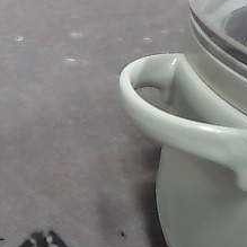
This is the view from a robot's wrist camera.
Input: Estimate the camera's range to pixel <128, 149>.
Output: Roughly 39.5 cm.
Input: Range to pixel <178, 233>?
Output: Roughly 25.6 cm.
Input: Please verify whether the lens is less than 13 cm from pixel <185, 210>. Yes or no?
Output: No.
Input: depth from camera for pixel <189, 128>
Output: Roughly 18.3 cm.
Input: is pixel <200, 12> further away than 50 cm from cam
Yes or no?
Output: No.
